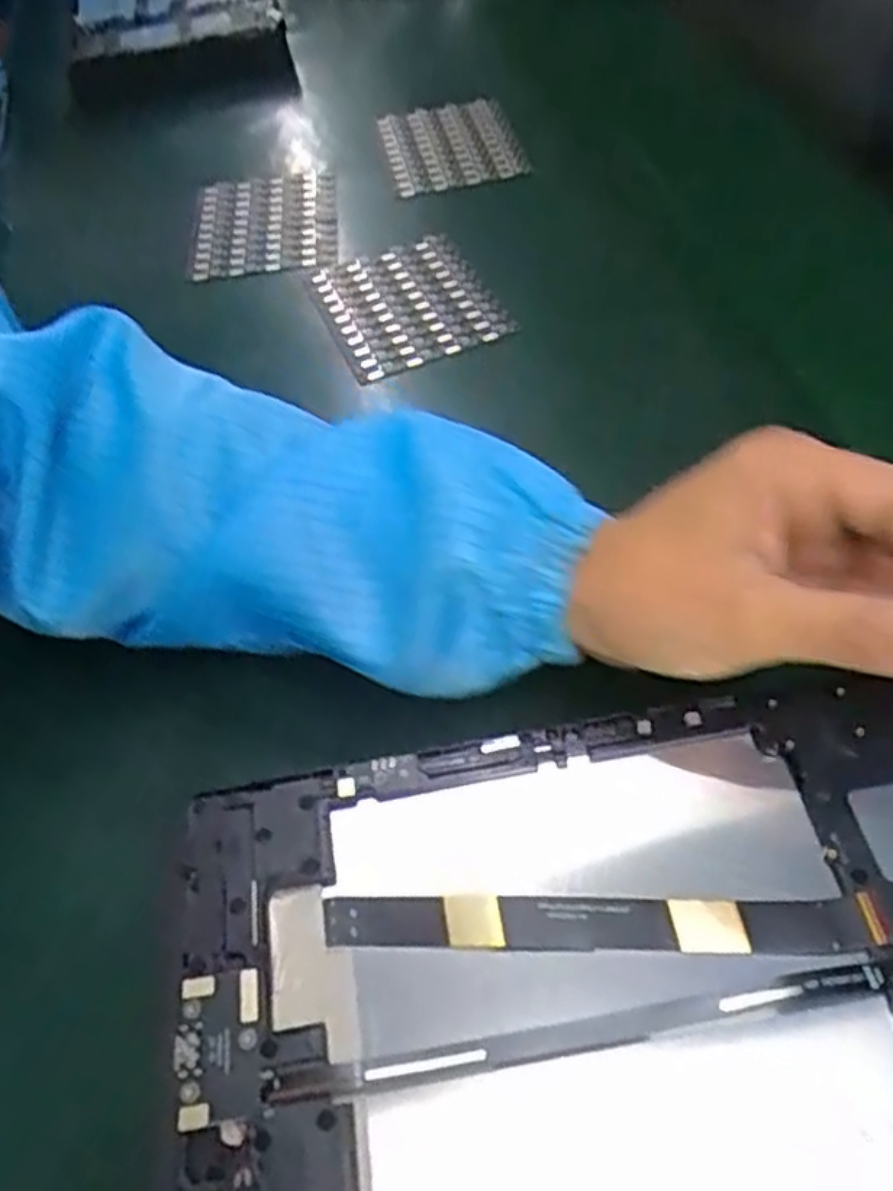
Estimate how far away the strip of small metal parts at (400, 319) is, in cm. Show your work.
Edges: (330, 332), (481, 280)
Real span ≈ 8.4 cm
Span in pixels = √((481 - 330)² + (332 - 280)²) = 160 px
Focal length ≈ 930 px
Distance = focal length · real span / span in pixels = 930 · 8.4 / 160 = 48.8 cm
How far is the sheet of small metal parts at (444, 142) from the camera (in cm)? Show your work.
Edges: (386, 159), (515, 134)
Real span ≈ 8.5 cm
Span in pixels = √((515 - 386)² + (159 - 134)²) = 131 px
Distance = focal length · real span / span in pixels = 930 · 8.5 / 131 = 60.3 cm
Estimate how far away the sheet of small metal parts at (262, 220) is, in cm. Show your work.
Edges: (192, 234), (338, 217)
Real span ≈ 8.6 cm
Span in pixels = √((338 - 192)² + (234 - 217)²) = 147 px
Distance = focal length · real span / span in pixels = 930 · 8.6 / 147 = 54.4 cm
